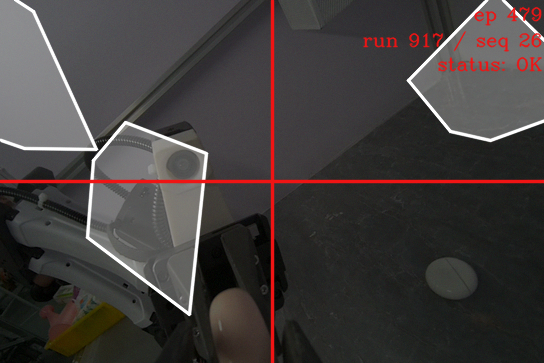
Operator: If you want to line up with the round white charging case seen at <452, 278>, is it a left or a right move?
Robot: right
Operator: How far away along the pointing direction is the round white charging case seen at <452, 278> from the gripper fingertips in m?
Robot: Something like 0.165 metres.
